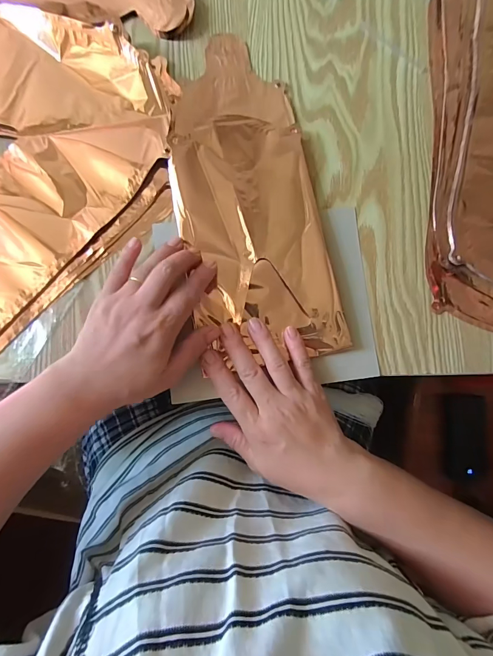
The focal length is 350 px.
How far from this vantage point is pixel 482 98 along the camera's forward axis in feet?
1.160

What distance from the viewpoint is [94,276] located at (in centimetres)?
31.0

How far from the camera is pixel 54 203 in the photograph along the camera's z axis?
0.307m

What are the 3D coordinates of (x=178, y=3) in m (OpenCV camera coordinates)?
(-0.064, -0.306, 0.325)

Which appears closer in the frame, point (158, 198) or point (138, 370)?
point (138, 370)

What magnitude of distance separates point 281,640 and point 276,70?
0.448 m

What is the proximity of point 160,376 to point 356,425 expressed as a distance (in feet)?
1.192

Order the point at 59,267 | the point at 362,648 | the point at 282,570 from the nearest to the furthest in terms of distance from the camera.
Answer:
the point at 362,648 → the point at 282,570 → the point at 59,267

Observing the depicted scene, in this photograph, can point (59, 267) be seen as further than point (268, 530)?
Yes

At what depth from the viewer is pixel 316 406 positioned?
0.291 meters

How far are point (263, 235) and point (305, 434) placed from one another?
17.8 centimetres

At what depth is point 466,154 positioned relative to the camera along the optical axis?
13.76 inches

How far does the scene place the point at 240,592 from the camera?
0.206 metres

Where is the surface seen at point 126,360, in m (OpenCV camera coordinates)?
(-0.089, 0.024, 0.258)

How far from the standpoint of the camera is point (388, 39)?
0.356 metres

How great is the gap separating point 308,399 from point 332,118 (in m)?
0.276

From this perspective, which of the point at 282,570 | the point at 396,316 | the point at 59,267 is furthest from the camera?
the point at 396,316

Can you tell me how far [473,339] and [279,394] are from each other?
0.206 meters

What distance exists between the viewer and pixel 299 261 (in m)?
0.319

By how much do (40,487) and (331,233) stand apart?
0.818 m

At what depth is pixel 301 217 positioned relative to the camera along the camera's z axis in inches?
12.68

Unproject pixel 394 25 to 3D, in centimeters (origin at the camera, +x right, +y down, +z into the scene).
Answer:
(15.3, -31.4, 35.9)

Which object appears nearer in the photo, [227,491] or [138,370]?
[138,370]
